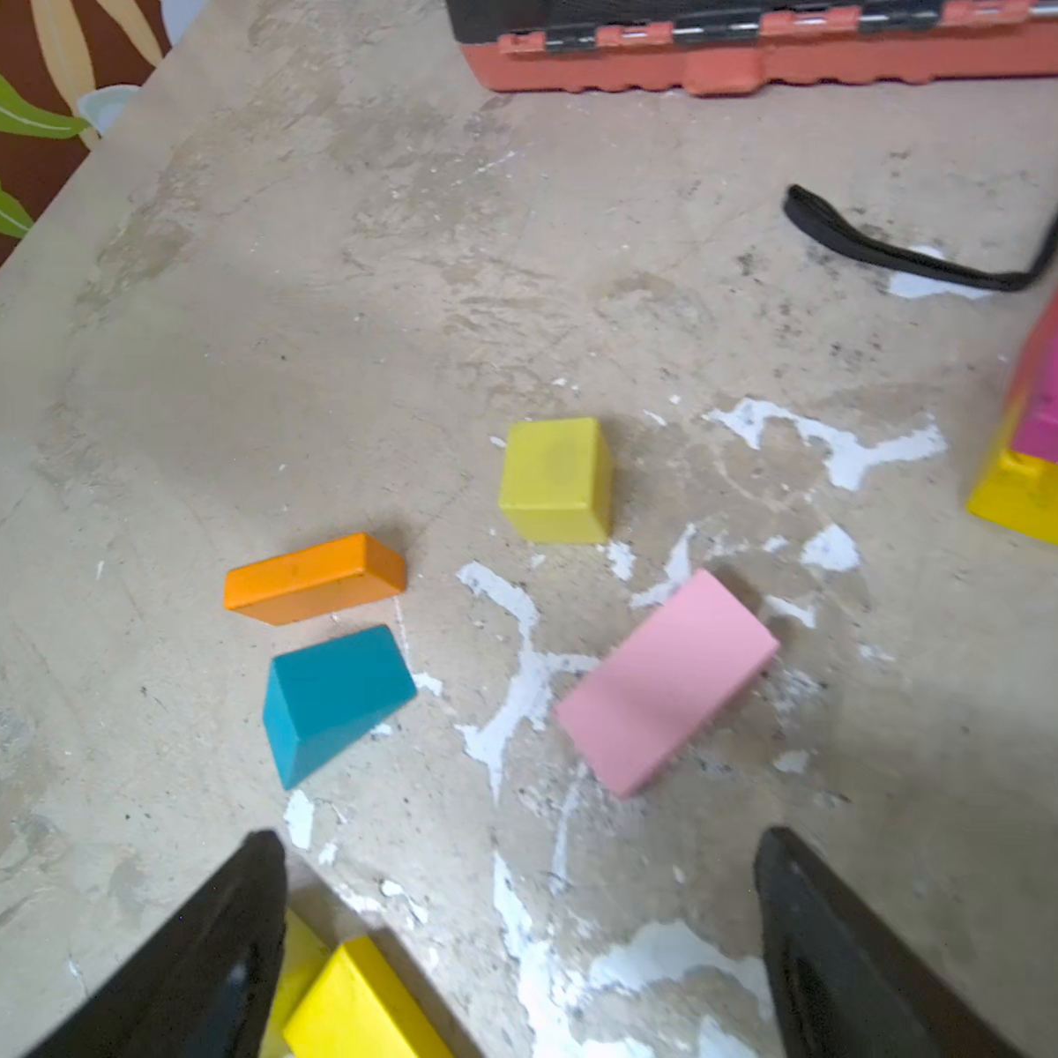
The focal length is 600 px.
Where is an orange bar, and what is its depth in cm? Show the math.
Pixel: (316, 578)
Edge pixels: (223, 605), (403, 558)
Span in the image = √((403 - 223)² + (605 - 558)²) = 186 px
Physical span ≈ 6.5 cm
Distance from the camera = focal length · physical span / span in the image = 600 · 6.5 / 186 = 21.0 cm
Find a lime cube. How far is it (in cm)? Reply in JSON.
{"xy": [558, 477], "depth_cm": 18.4}
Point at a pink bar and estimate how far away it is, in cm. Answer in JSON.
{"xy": [666, 681], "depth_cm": 16.7}
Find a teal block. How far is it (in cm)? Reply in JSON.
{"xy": [335, 702], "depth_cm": 19.4}
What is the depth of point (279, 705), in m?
0.194
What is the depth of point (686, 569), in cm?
19.2
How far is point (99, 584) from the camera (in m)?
0.280
